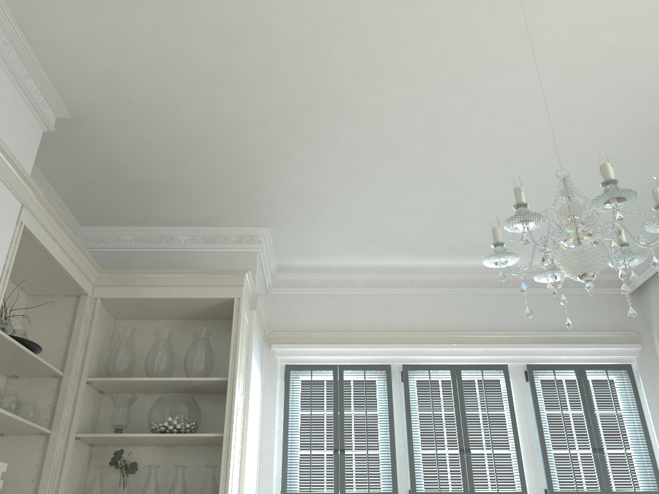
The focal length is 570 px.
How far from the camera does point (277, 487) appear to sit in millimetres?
4264

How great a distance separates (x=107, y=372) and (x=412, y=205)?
7.55ft

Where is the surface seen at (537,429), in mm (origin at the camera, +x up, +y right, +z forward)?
(-1418, 1618, 4436)

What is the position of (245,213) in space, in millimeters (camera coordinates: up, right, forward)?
(238, -604, 4105)

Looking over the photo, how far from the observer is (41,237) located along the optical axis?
9.81 ft

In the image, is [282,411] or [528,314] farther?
[282,411]

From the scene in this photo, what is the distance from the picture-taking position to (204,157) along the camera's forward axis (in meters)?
3.51

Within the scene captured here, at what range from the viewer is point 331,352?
4721mm

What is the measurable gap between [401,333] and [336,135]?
2.07 meters

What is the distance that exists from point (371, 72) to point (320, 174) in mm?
931

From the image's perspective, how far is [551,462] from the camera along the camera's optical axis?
4385mm

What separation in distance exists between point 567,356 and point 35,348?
394 cm

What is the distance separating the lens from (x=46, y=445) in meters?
3.19

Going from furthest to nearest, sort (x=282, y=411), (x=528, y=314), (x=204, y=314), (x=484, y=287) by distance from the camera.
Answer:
1. (x=484, y=287)
2. (x=282, y=411)
3. (x=204, y=314)
4. (x=528, y=314)

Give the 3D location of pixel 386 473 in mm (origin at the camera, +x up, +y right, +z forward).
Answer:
(-1693, 426, 4270)

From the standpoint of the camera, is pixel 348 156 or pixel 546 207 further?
pixel 546 207

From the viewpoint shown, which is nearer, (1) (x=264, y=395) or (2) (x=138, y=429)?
(2) (x=138, y=429)

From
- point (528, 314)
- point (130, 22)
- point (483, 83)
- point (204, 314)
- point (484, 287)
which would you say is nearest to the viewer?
point (528, 314)

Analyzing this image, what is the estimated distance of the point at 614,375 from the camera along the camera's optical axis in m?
4.71

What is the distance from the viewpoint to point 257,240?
14.0ft

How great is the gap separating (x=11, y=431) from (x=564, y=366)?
3976 mm

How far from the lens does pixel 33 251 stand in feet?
10.1

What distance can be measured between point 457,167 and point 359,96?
91cm
